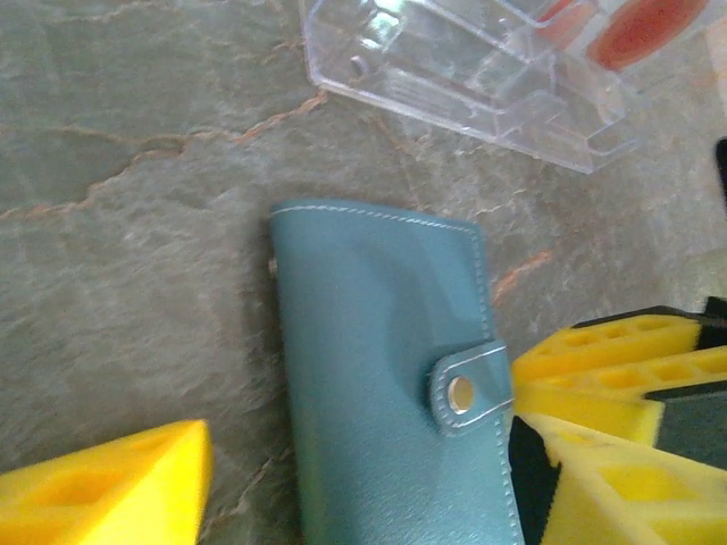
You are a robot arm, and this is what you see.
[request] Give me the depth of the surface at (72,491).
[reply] 0.073 meters
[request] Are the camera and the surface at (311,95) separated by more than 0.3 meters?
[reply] No
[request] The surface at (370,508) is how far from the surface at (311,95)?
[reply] 0.117 meters
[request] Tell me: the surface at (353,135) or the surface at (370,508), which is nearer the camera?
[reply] The surface at (370,508)
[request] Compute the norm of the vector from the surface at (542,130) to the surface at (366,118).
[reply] 0.125 meters
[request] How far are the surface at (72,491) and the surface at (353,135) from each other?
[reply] 0.119 meters
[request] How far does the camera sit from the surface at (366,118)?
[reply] 0.153 meters
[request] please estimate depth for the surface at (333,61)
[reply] 0.146 meters
